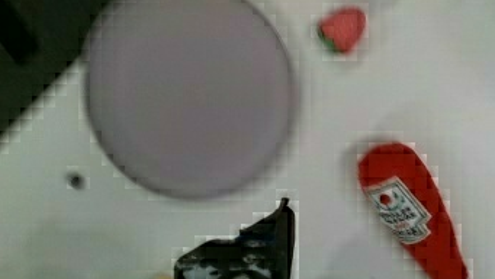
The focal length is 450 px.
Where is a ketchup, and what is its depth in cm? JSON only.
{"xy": [399, 189], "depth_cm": 46.1}
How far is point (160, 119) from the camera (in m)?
0.47
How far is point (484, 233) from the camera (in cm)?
51.2
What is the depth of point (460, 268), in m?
0.48
